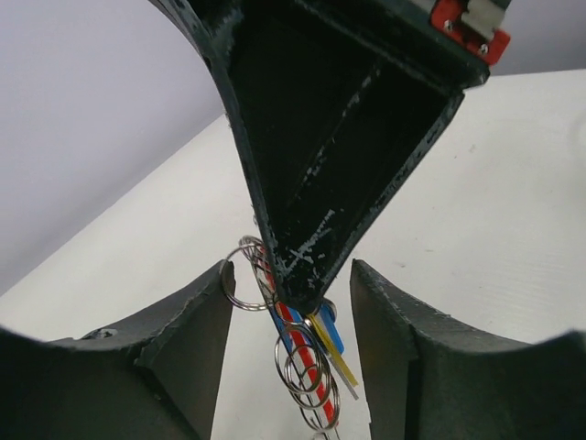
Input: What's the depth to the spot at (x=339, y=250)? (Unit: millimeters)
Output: ~115 mm
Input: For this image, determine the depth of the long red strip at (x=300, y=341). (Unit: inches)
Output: ~4.9 in
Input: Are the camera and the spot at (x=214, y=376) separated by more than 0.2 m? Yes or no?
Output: No
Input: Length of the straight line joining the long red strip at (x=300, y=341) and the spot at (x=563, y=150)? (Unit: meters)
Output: ~0.403 m
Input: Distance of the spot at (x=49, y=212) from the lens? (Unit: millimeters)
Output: ~568 mm
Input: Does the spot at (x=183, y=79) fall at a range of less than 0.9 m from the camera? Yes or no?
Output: Yes
